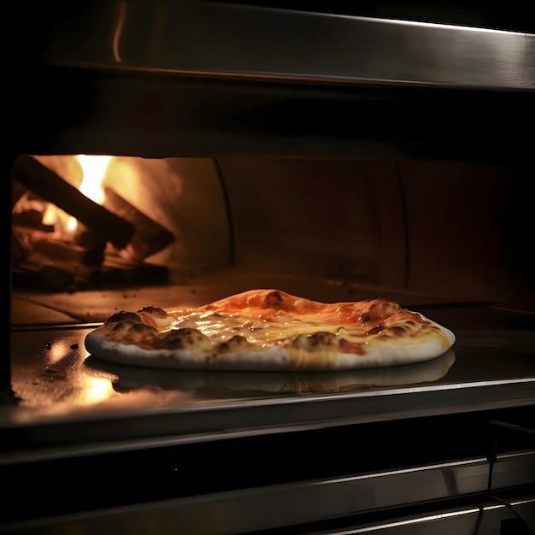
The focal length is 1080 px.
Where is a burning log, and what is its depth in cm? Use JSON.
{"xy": [72, 201], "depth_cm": 115.8}
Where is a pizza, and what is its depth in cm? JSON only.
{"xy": [269, 335], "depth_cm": 96.3}
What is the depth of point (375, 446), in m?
0.829
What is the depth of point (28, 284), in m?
1.153
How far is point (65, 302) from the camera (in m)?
1.169
